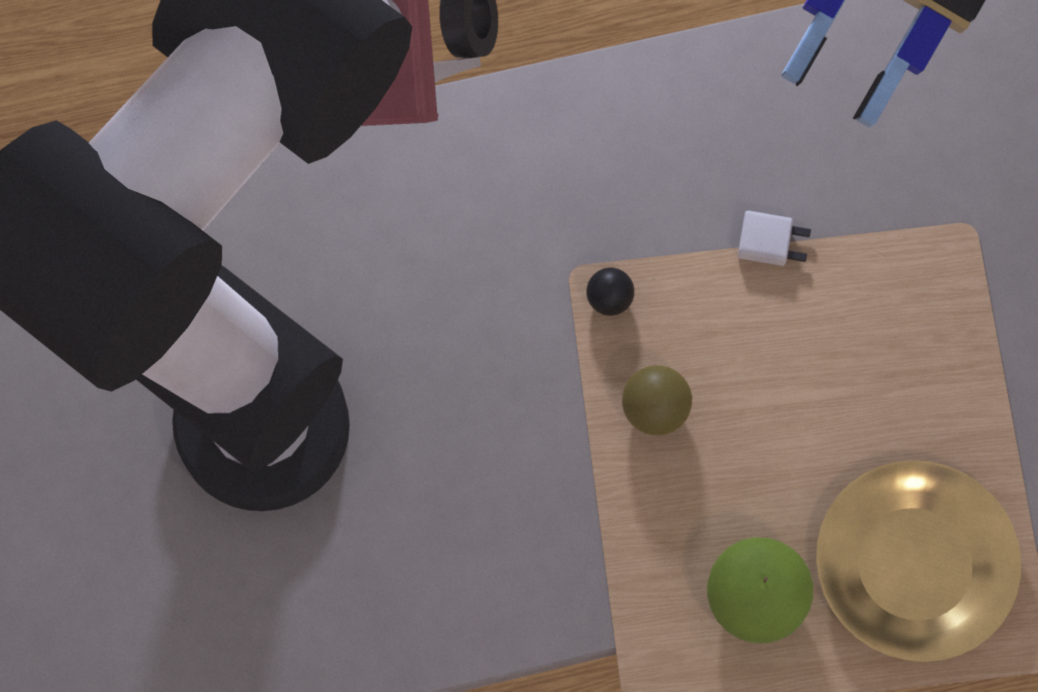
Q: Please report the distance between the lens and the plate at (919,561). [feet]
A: Approximately 5.9 feet.
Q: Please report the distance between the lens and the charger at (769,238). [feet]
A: Approximately 6.1 feet.
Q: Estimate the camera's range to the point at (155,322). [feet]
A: Approximately 4.2 feet.
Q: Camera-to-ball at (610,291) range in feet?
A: Approximately 6.0 feet.
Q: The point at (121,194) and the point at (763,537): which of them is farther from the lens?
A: The point at (763,537).
